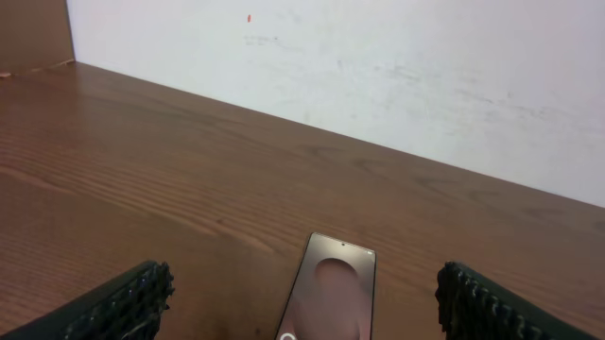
<question>depth from camera for point x=148, y=238</question>
<answer>Looking through the camera, point x=148, y=238 is about 29.9 centimeters away.</answer>
<question>Could you check which is nearer to the camera, point x=582, y=59 or point x=200, y=170?</question>
<answer>Between point x=582, y=59 and point x=200, y=170, the one more in the foreground is point x=200, y=170.</answer>
<question>Are the camera and point x=246, y=147 separated by more than 20 centimeters?</question>
<answer>yes</answer>
<question>How far does point x=267, y=305 sit from point x=246, y=147?</question>
<answer>Point x=246, y=147 and point x=267, y=305 sit about 27.6 centimeters from each other.</answer>
<question>Give the 3D distance separating point x=200, y=170 and point x=277, y=246.</question>
<answer>From point x=200, y=170 to point x=277, y=246 it is 16.0 centimeters.</answer>
